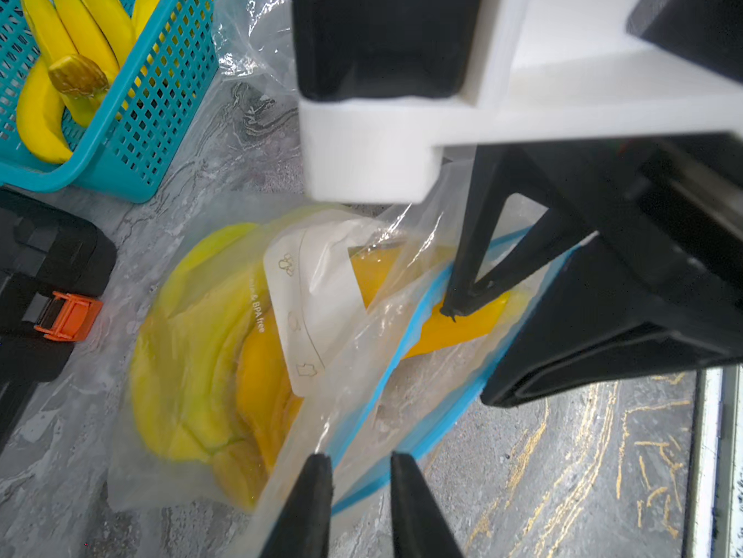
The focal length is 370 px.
lateral gap to the banana at x=196, y=355 ... 10 cm left
